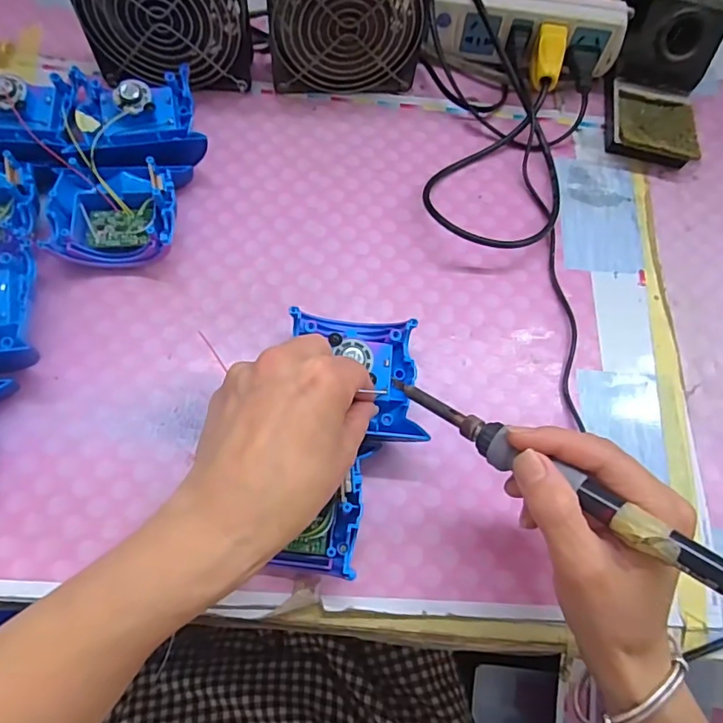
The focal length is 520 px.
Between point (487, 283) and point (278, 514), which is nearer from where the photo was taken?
point (278, 514)

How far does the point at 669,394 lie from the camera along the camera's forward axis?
369 mm

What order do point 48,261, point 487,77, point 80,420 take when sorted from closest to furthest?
point 80,420 → point 48,261 → point 487,77

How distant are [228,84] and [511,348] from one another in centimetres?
31.6

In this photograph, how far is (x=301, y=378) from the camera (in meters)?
0.23

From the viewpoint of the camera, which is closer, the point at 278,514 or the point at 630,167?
the point at 278,514

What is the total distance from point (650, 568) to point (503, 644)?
12.4cm

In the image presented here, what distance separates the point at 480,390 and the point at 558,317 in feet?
0.28

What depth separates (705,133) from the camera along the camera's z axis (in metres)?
0.46

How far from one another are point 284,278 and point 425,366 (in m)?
0.12

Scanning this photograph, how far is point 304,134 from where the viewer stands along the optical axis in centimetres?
43.1

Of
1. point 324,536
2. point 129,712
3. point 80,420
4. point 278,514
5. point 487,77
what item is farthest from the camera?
point 487,77

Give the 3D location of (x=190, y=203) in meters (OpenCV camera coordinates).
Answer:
(-0.130, -0.120, 0.397)

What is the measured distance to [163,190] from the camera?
35.6 cm

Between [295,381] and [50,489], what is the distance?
189mm

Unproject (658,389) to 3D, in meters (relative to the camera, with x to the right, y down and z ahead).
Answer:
(0.210, 0.020, 0.371)

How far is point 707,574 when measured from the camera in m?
0.21

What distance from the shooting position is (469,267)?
1.301 feet

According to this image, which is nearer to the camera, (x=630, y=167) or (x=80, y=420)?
(x=80, y=420)

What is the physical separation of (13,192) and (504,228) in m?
0.35

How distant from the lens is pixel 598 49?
0.44m

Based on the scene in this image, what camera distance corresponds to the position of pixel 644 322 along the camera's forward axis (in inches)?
15.39

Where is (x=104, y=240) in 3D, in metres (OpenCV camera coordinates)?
(-0.176, -0.083, 0.358)
